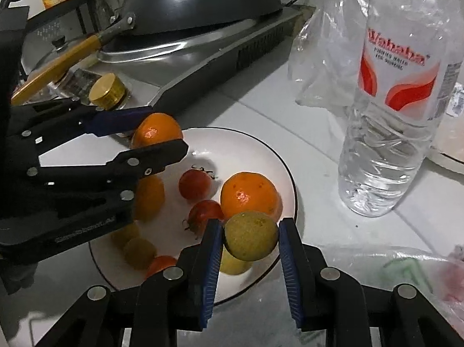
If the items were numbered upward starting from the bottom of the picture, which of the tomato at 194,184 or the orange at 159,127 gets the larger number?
The orange
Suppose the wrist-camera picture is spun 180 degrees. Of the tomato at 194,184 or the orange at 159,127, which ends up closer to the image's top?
The tomato
